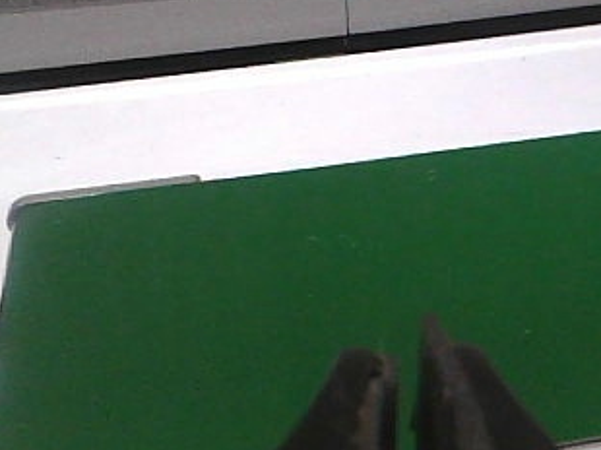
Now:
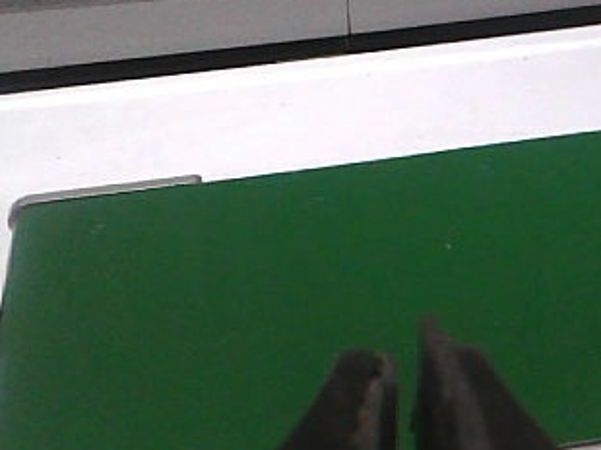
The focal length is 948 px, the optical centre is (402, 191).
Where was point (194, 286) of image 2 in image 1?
[193, 285]
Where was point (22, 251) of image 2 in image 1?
[21, 251]
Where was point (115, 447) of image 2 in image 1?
[113, 446]
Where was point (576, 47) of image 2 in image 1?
[575, 47]
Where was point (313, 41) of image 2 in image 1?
[312, 41]
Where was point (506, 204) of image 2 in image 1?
[505, 204]
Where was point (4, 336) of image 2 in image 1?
[3, 336]
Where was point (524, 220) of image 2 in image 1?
[522, 219]
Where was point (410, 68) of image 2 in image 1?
[408, 68]
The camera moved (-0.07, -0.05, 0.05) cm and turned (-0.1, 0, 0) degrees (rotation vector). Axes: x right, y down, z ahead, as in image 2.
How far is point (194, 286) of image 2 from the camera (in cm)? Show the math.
Same point in image 1: (193, 285)
Lens distortion: small
With the camera's turn undone = (193, 285) rotated by (0.1, 0, 0) degrees = (193, 283)
Shift in y = 283 - 286 = -3 px, too small to triangulate
Estimated depth ≈ 37.0 cm
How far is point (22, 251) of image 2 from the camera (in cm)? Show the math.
Same point in image 1: (21, 251)
Lens distortion: small
With the camera's turn undone = (21, 251) rotated by (0.1, 0, 0) degrees = (21, 249)
Shift in y = 249 - 251 = -2 px, too small to triangulate
Estimated depth ≈ 38.4 cm
